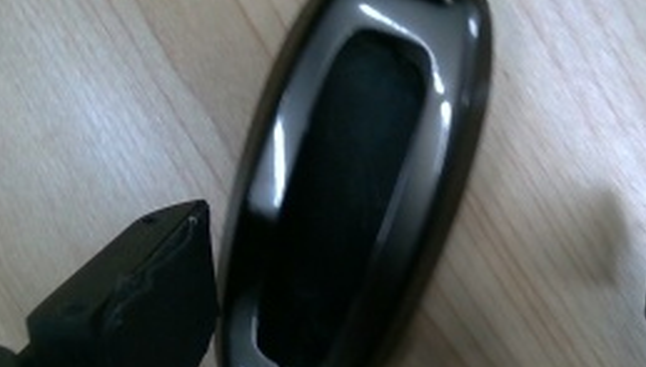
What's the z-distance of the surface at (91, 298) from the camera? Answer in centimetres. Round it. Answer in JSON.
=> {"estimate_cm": 7}
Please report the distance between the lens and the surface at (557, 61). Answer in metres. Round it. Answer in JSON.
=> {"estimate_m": 0.10}
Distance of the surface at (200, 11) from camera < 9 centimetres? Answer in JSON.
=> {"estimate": false}
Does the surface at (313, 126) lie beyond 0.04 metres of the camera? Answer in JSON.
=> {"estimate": true}
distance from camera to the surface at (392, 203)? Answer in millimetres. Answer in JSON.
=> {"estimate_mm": 95}
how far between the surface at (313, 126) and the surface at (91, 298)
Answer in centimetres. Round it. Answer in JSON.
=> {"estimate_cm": 5}
